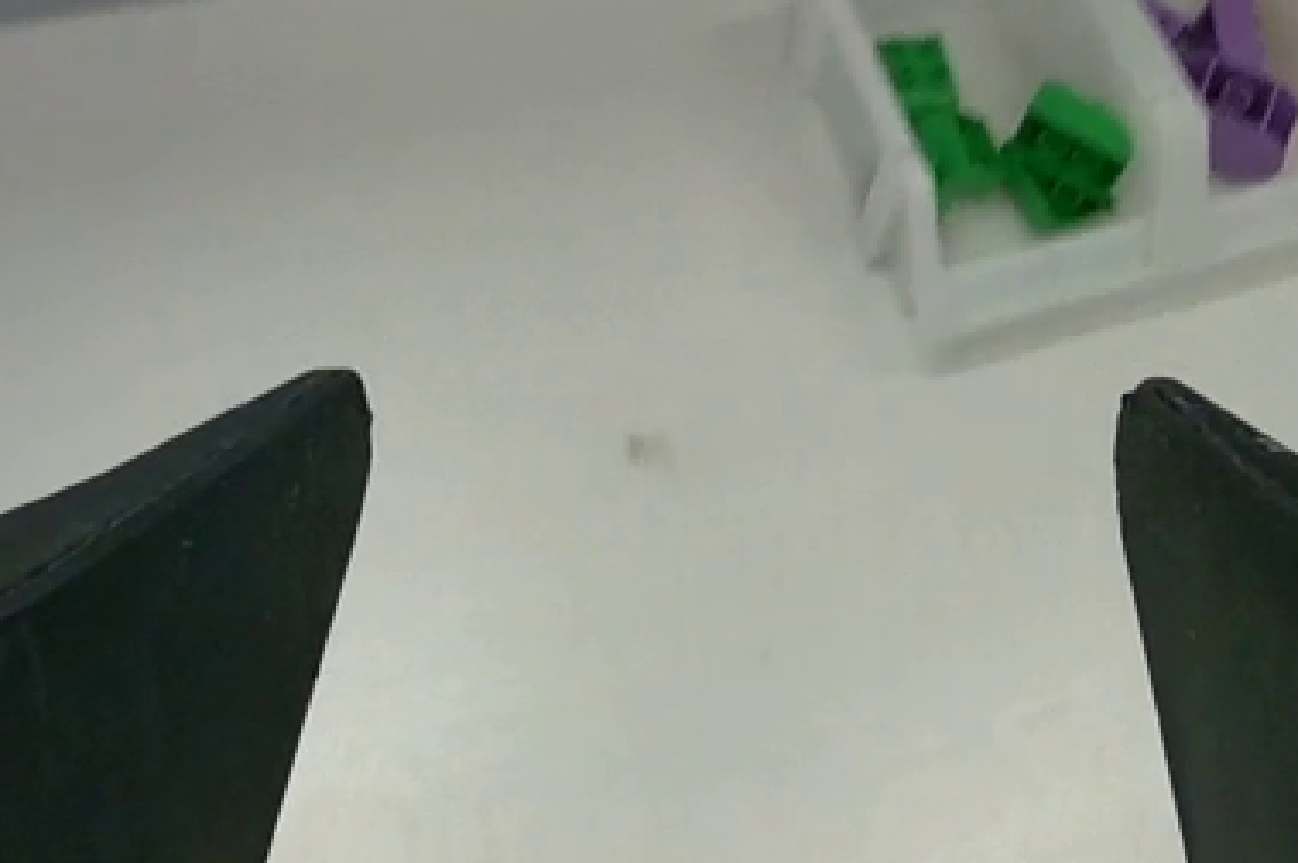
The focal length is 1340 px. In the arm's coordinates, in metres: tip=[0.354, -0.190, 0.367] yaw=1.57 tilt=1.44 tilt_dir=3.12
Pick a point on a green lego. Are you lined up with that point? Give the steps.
Green lego: at (1073, 145)
Going straight down, the gripper lands at: (614, 852)
Gap right in the picture ≈ 0.168 m
Gap up in the picture ≈ 0.265 m
Picture right, in the arm's axes = (cos(yaw), sin(yaw)) = (cos(1.57), sin(1.57)) = (0.001, 1.000)
Picture up, in the arm's axes = (-sin(yaw), cos(yaw)) = (-1.000, 0.001)
Move = gap right · picture right + gap up · picture up = 0.168 · (0.001, 1.000) + 0.265 · (-1.000, 0.001) = (-0.265, 0.168) m
New position = tip + move = (0.354, -0.190) + (-0.265, 0.168) = (0.089, -0.022) m
Length of the move = √((-0.265)² + 0.168²) = 0.314 m
Lined up (within 0.02 m)? 0.314 ≥ 0.02, so no
